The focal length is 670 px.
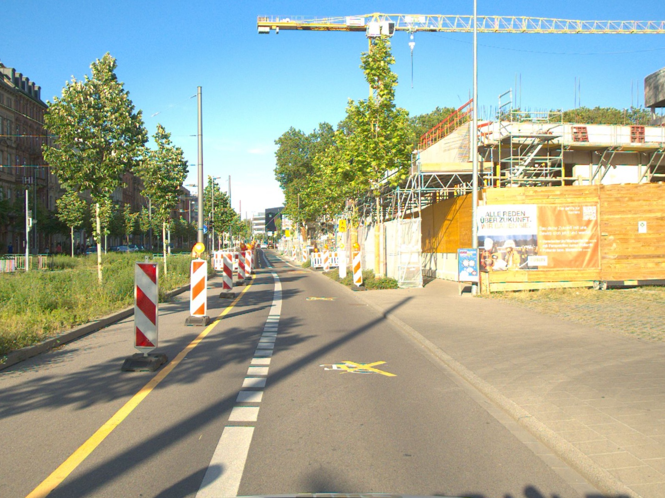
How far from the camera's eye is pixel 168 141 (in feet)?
90.5

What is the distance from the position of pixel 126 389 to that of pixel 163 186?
2114cm

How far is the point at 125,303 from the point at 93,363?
7.25 metres

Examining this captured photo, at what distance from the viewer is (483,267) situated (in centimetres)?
1868

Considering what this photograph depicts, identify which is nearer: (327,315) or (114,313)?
(114,313)

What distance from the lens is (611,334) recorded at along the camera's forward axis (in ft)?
34.0

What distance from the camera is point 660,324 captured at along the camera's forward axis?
438 inches

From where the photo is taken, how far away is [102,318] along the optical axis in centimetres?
1224

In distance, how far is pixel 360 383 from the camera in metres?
7.47

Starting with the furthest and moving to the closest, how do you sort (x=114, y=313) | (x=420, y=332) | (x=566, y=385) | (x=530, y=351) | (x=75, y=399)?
(x=114, y=313), (x=420, y=332), (x=530, y=351), (x=566, y=385), (x=75, y=399)

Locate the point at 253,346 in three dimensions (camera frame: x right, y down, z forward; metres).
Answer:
(-1.19, 1.39, 10.01)

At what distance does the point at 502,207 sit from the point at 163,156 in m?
14.4

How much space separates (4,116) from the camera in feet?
243

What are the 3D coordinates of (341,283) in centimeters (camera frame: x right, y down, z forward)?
(35, 132, 2684)

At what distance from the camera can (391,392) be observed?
23.0 ft

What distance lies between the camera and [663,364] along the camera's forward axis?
778 centimetres

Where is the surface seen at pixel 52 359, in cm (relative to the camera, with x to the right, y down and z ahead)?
(-360, 136, 856)

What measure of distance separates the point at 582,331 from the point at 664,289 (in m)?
8.06

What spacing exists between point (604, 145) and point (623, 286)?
717 inches

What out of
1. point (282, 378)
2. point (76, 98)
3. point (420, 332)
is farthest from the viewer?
point (76, 98)

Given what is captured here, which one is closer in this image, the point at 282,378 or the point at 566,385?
the point at 566,385

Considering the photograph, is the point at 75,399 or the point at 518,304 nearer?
the point at 75,399

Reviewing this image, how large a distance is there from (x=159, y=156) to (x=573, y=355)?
839 inches
